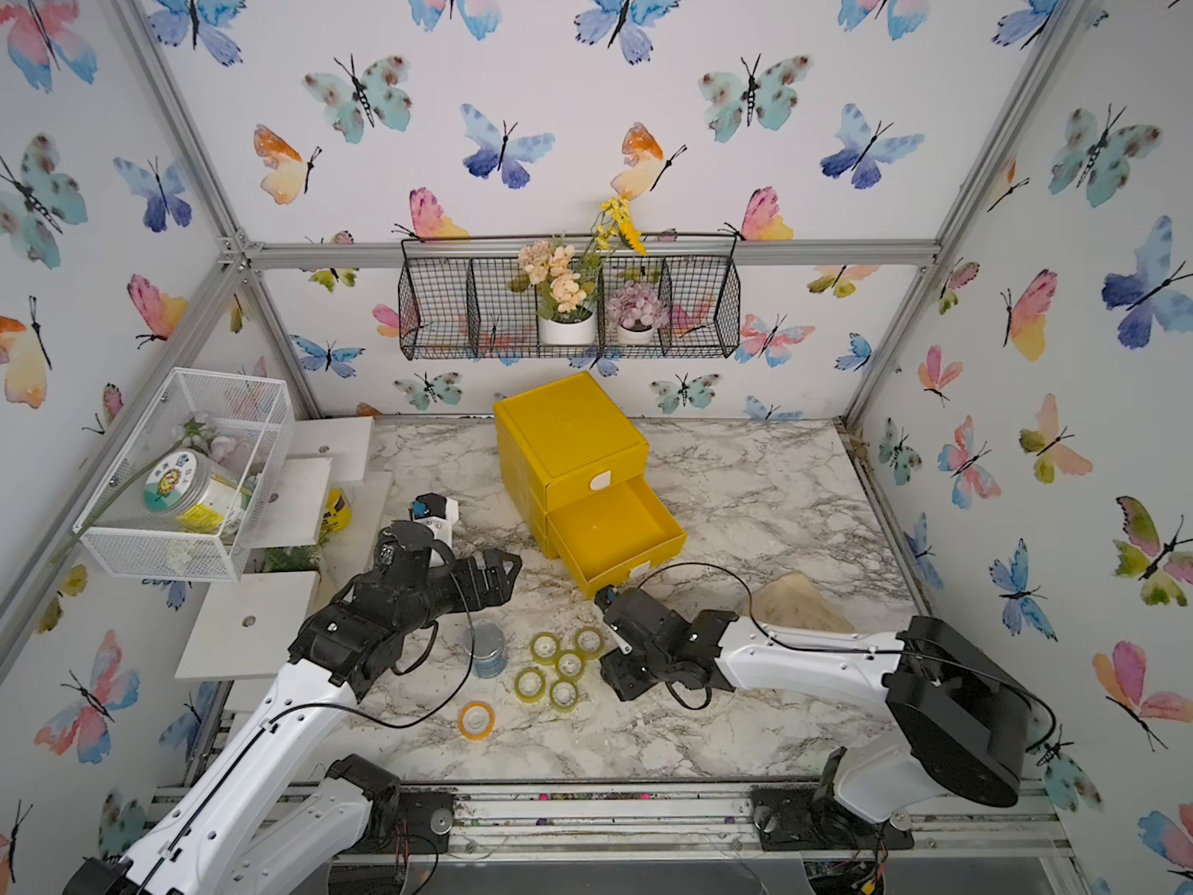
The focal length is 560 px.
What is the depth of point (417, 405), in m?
1.257
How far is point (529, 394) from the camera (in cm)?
97.3
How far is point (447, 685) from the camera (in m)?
0.878
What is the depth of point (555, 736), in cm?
83.1
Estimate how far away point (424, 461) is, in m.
1.176
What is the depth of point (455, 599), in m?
0.659
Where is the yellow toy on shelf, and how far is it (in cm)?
(338, 514), 100.2 cm
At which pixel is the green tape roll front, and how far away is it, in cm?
(564, 693), 86.4 cm
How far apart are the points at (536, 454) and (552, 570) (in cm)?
23.6
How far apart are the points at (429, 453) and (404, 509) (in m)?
0.148
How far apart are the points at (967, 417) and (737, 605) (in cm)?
48.5
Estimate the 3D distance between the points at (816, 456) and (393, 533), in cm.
93.8
